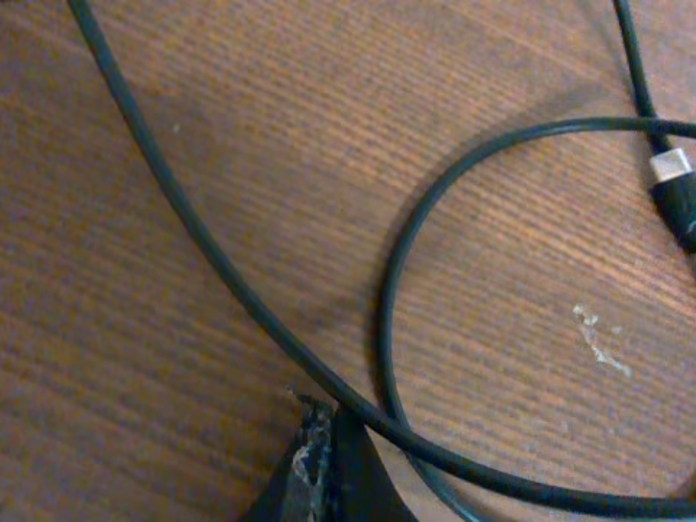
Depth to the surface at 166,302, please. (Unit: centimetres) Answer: 10.2
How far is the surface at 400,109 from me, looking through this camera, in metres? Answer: 0.125
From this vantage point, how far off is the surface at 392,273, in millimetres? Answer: 111
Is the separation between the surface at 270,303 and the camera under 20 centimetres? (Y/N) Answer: Y
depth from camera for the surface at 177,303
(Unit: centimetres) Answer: 10.2
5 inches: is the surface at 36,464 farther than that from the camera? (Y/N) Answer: N
